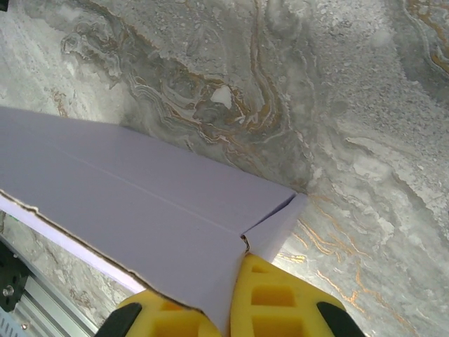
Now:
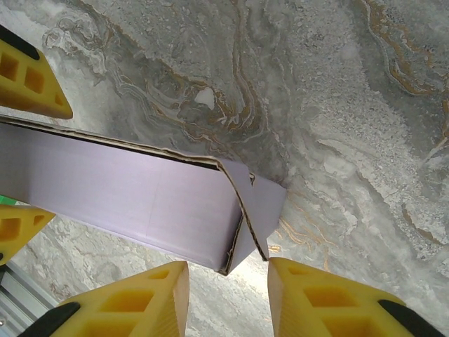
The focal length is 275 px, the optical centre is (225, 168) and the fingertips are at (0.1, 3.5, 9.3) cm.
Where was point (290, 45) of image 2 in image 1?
[313, 35]
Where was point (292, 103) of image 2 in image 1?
[316, 99]
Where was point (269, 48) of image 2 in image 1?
[290, 40]
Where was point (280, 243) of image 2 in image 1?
[305, 253]
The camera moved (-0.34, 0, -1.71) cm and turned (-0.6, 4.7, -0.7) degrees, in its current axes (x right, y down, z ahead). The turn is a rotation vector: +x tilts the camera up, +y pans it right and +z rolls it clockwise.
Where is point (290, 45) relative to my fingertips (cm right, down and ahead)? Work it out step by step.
Same point in image 1: (313, 35)
Lens distortion: small
With the camera's turn undone = (313, 35) rotated by (0.6, -4.7, 0.7) degrees = (291, 35)
Disparity in y = 35 − 45 = -10 px
Pixels from centre = 35 − 168 = -133 px
Depth = (focal length × move down − pixels from centre × move ahead) / disparity = (275 × 0 − (-133) × (-1.71)) / (-10) = (0 − 227.43) / (-10) = -227.43 / (-10) = 22.7 cm
Right of the camera ≈ 5.4 cm
Down from the camera ≈ -10.3 cm
Offset = (right, down, depth) − fingertips = (5.4, -10.3, 22.7) − (0.1, 3.5, 9.3) = (5.3, -13.8, 13.4) cm
Between the fingers? no
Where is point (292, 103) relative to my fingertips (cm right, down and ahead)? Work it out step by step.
Same point in image 1: (316, 99)
Lens distortion: small
With the camera's turn undone = (316, 99) rotated by (0.6, -4.7, 0.7) degrees = (293, 99)
Disparity in y = 99 − 103 = -4 px, too small to triangulate
Depth by eye ≈ 23.4 cm
Right of the camera = (x − centre x) × depth / focal length = (292 − 225) × 23.4 / 275 = 5.7 cm
Down from the camera = (y − centre y) × depth / focal length = (103 − 168) × 23.4 / 275 = -5.5 cm
Offset = (right, down, depth) − fingertips = (5.7, -5.5, 23.4) − (0.1, 3.5, 9.3) = (5.6, -9.0, 14.1) cm
Between the fingers? no
